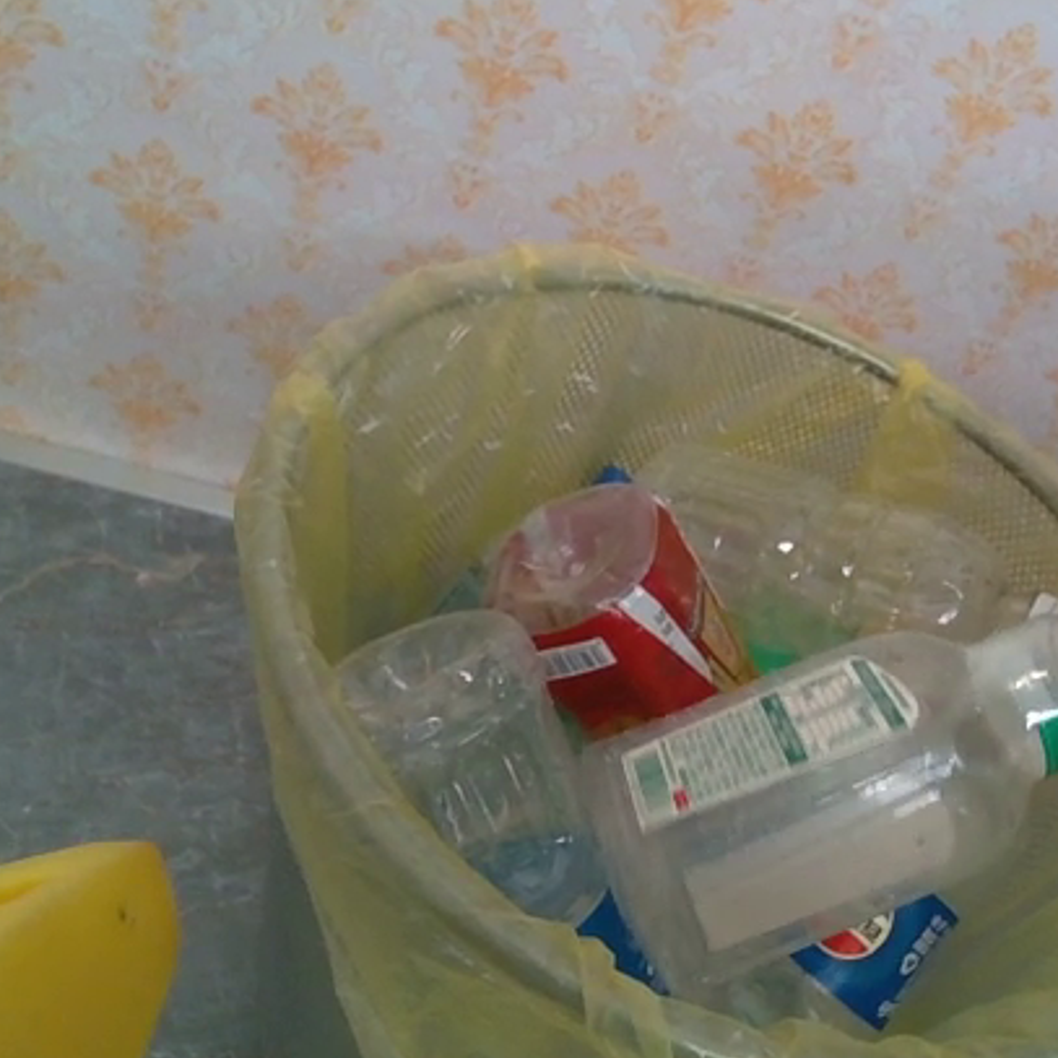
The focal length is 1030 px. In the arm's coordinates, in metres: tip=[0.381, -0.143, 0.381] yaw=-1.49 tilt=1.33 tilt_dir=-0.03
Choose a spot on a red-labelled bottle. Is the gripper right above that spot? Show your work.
Red-labelled bottle: at (614, 627)
Where the gripper would land: below the picture
Gap right in the picture ≈ 0.037 m
Gap up in the picture ≈ 0.155 m
Picture right, in the arm's axes = (cos(yaw), sin(yaw)) = (cos(-1.49), sin(-1.49)) = (0.081, -0.997)
Picture up, in the arm's axes = (-sin(yaw), cos(yaw)) = (0.997, 0.081)
Move = gap right × picture right + gap up × picture up = 0.037 × (0.081, -0.997) + 0.155 × (0.997, 0.081) = (0.158, -0.024) m
Target = tip + move = (0.381, -0.143) + (0.158, -0.024) = (0.539, -0.167) m
Distance to move = √(0.158² + (-0.024)²) = 0.160 m
Lined up (within 0.02 m)? 0.160 ≥ 0.02, so no
